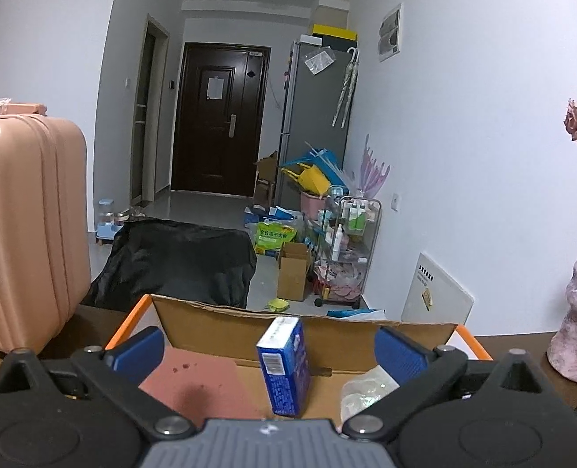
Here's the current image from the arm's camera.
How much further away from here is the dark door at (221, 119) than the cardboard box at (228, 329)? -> Something like 3.97 m.
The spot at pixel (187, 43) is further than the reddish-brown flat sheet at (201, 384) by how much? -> Close to 3.69 m.
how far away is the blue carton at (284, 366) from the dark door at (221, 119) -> Looks like 4.47 m.
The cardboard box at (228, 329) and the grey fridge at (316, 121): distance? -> Straight line: 2.63 m.
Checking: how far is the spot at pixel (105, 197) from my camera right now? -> Approximately 2.51 m.
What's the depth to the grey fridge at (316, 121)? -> About 2.70 m.
